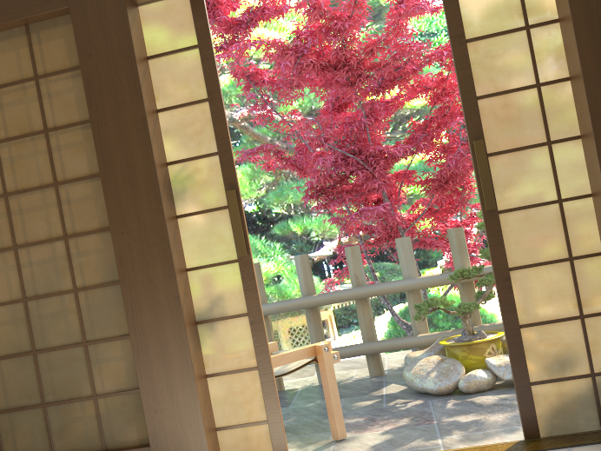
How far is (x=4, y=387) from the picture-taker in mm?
3515

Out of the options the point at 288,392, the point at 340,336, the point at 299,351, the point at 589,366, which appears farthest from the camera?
the point at 340,336

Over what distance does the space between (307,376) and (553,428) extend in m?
3.91

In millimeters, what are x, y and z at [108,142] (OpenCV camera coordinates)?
(-852, -366, 3373)

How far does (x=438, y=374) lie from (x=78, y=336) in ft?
8.19

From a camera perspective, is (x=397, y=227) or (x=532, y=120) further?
(x=397, y=227)

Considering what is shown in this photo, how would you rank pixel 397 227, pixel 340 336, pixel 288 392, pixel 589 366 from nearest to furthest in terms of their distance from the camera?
pixel 589 366
pixel 288 392
pixel 397 227
pixel 340 336

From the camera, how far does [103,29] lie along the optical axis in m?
3.38

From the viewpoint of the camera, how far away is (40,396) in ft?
11.5

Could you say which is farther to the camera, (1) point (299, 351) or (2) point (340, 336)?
(2) point (340, 336)

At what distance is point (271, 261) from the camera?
9.54m

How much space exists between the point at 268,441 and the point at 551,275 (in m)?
1.45

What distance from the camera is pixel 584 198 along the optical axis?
11.0 feet

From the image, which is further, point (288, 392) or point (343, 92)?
point (343, 92)

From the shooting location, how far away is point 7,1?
3434mm

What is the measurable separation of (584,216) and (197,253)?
5.54ft

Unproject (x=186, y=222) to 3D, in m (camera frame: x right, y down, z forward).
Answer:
(-0.53, -0.01, 3.54)

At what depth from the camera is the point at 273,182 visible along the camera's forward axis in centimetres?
958

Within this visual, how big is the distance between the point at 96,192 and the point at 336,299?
283 centimetres

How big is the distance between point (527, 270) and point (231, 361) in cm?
136

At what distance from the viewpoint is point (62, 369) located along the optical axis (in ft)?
11.4

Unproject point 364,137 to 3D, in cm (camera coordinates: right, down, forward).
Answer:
(52, -72, 641)

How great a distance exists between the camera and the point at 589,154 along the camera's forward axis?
3.27 meters
